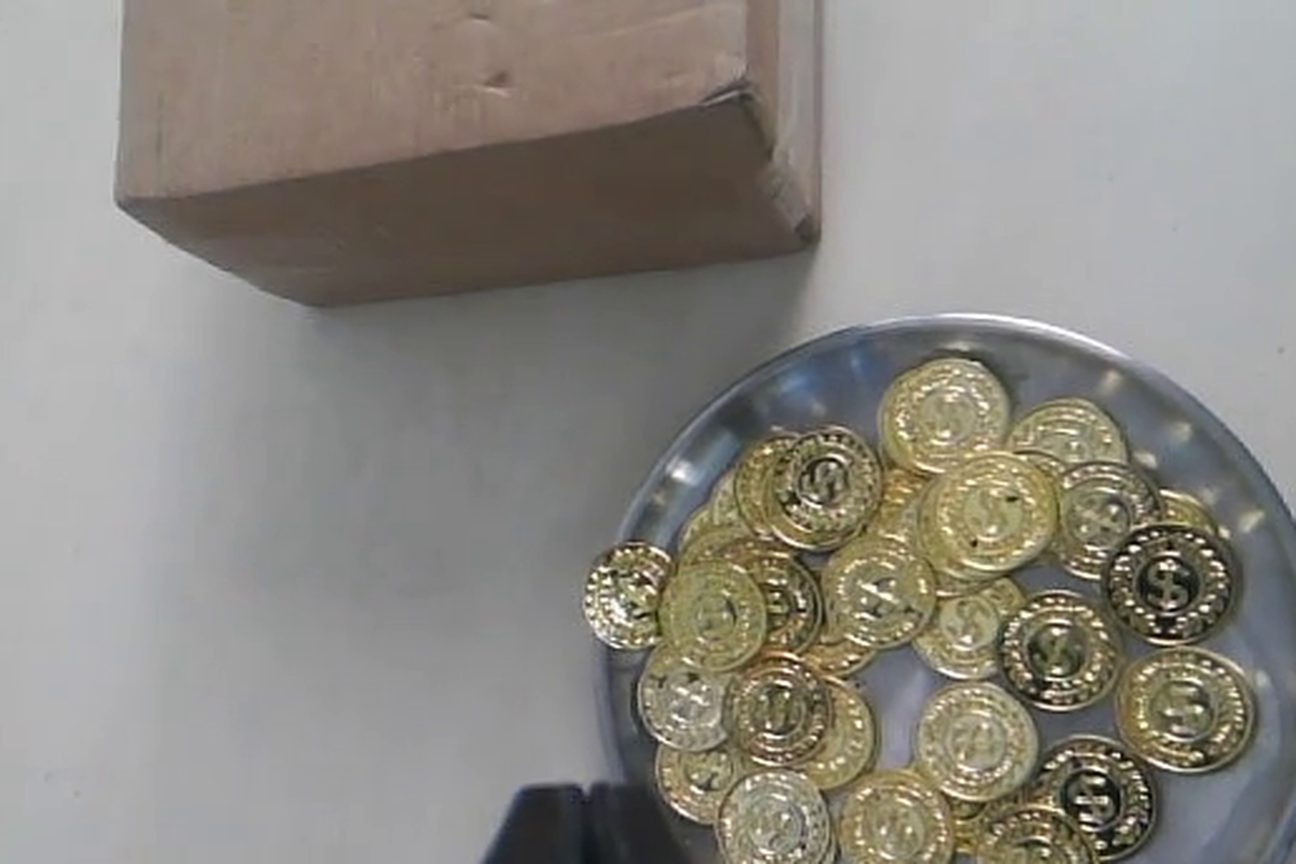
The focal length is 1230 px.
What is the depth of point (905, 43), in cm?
39.3
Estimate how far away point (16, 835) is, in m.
0.493
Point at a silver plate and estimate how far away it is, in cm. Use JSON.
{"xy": [1229, 827], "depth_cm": 33.0}
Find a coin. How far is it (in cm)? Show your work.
Location: (1184, 704)
Endpoints: (1186, 649), (1186, 772)
Size in the image = 772 − 649 = 123 px
Physical size ≈ 3.3 cm
Distance from the camera = focal length × physical size ÷ size in the image = 1230 × 3.3 ÷ 123 = 33.0 cm
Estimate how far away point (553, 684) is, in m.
0.413
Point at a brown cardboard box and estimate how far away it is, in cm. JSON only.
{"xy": [335, 149], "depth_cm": 34.1}
